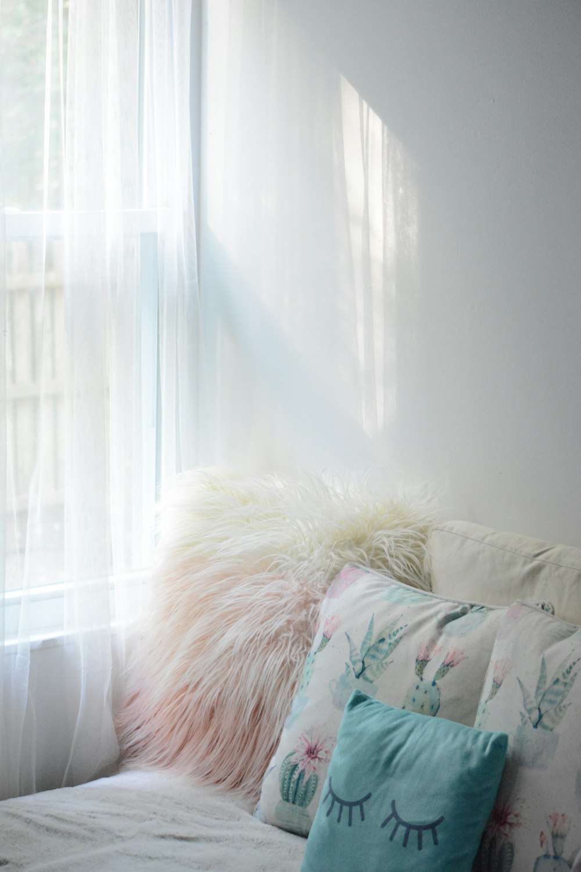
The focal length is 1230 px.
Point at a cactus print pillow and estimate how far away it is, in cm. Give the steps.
Position in the image: (382, 667)
Endpoints: (256, 814), (449, 599)
Size in pixels = sqrt((449 - 256)**2 + (814 - 599)**2) = 289 px
Actual size ~ 40.6 cm
Distance from the camera = focal length * actual size / size in pixels = 1230 * 40.6 / 289 = 172.8 cm
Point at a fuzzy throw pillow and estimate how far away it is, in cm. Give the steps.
Position in the image: (248, 610)
Endpoints: (144, 765), (334, 482)
Size in pixels = sqrt((334 - 144)**2 + (765 - 482)**2) = 341 px
Actual size ~ 55.3 cm
Distance from the camera = focal length * actual size / size in pixels = 1230 * 55.3 / 341 = 199.5 cm
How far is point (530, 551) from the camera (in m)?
1.757
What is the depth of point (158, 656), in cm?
209.4
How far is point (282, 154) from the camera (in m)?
2.345
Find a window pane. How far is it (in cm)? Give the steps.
Position in the image: (35, 411)
Endpoints: (35, 239), (35, 582)
Size in pixels = 582 - 239 = 343 px
Actual size ~ 61.6 cm
Distance from the camera = focal length * actual size / size in pixels = 1230 * 61.6 / 343 = 220.9 cm
